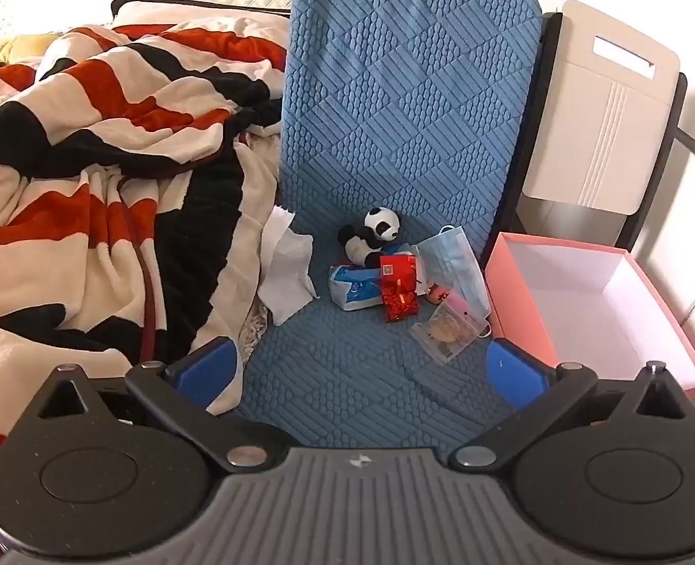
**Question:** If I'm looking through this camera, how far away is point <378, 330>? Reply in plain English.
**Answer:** Depth: 58.4 cm.

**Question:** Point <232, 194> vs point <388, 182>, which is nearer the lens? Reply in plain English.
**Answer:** Point <232, 194> sits closer.

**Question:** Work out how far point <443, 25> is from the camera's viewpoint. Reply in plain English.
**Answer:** Point <443, 25> sits about 44.1 cm away.

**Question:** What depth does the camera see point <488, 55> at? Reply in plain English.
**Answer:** Looks like 46.0 cm.

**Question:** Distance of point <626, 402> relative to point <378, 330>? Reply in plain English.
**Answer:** Just about 51.6 cm.

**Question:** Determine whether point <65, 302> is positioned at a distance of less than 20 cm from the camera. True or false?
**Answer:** false

